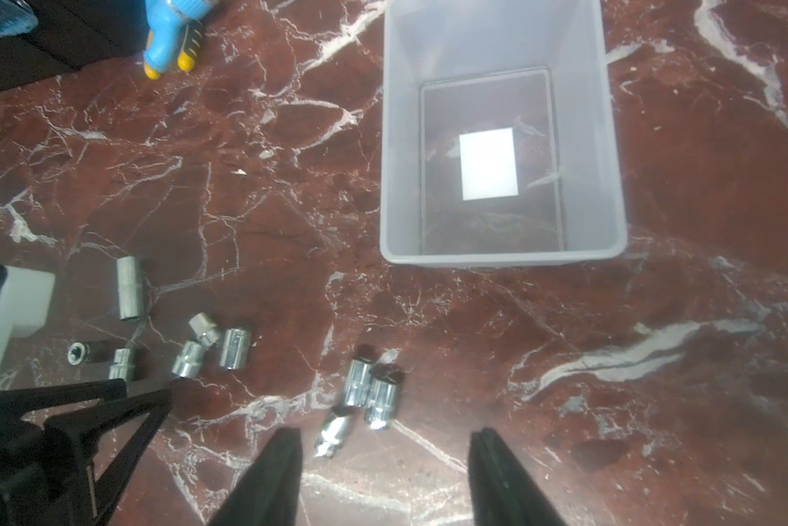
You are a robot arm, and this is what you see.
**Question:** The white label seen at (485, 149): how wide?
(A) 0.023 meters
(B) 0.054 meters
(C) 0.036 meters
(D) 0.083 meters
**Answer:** (C) 0.036 meters

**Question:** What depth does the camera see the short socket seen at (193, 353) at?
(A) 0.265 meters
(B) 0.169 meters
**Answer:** (A) 0.265 meters

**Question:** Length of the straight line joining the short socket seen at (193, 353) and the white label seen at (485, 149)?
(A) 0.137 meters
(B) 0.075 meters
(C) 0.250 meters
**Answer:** (C) 0.250 meters

